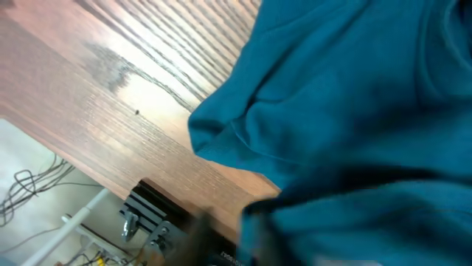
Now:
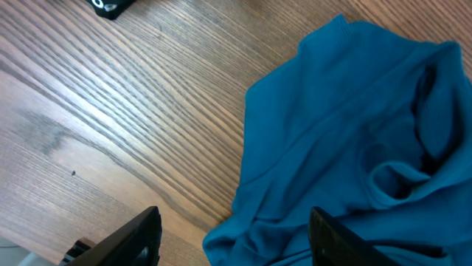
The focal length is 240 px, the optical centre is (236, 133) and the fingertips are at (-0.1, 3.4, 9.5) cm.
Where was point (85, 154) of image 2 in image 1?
[149, 93]
